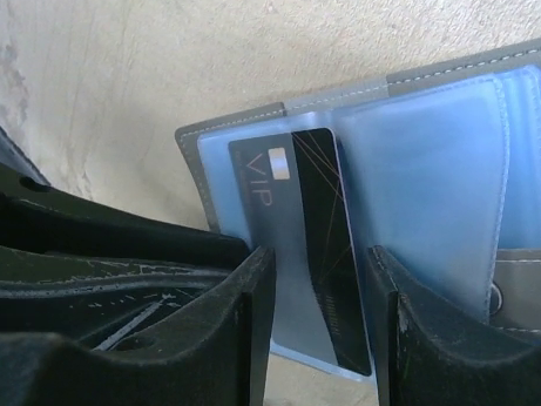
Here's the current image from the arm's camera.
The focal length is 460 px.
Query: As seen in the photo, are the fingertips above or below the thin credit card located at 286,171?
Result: below
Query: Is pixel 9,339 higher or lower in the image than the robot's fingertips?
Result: lower
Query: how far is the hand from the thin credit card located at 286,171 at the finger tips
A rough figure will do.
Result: ~33mm
